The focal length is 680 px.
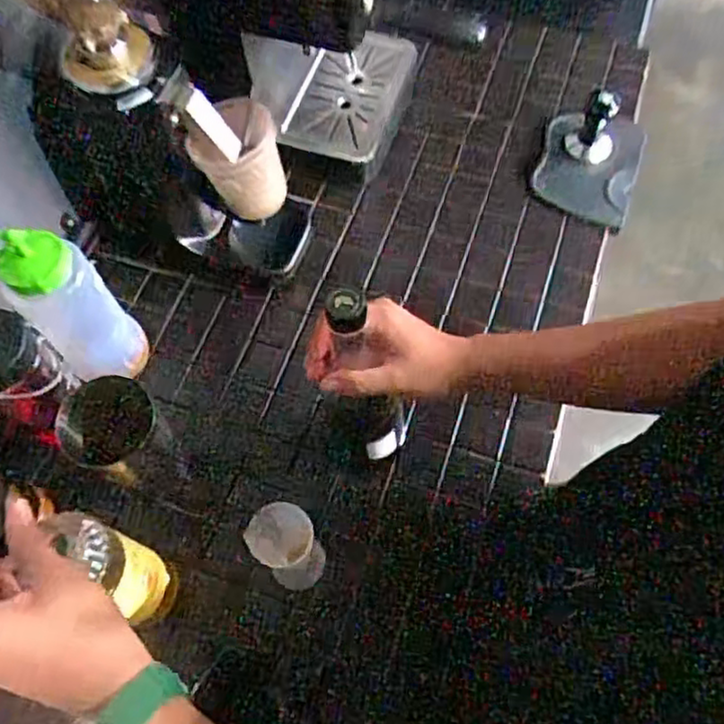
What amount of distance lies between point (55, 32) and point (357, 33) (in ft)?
1.01

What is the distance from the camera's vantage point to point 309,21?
0.71 metres

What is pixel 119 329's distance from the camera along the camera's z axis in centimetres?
70.7

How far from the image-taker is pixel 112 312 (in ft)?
2.26

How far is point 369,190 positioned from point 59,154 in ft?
1.23

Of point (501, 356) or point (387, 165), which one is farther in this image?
point (387, 165)

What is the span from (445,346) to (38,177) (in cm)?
46.0

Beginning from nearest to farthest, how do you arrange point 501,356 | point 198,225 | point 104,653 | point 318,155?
point 104,653
point 501,356
point 198,225
point 318,155

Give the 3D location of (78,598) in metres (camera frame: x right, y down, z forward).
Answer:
(-0.167, 0.140, 0.401)

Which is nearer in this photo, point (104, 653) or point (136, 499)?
point (104, 653)

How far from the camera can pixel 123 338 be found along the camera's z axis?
2.350ft

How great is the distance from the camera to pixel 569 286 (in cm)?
85.5

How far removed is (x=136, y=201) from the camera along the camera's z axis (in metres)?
0.73

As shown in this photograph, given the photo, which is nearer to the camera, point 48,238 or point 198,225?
point 48,238

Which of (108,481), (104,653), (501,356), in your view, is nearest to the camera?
(104,653)

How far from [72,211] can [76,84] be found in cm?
15.9

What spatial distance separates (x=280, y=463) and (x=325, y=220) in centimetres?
32.9

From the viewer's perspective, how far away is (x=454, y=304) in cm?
84.0

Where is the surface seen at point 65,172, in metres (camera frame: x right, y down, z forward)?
(-0.308, -0.196, 0.697)

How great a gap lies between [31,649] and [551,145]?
80.6cm

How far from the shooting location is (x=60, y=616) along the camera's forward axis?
39.0cm

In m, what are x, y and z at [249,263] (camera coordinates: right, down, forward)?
(-0.138, -0.121, 0.827)

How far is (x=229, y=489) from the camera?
0.69 metres
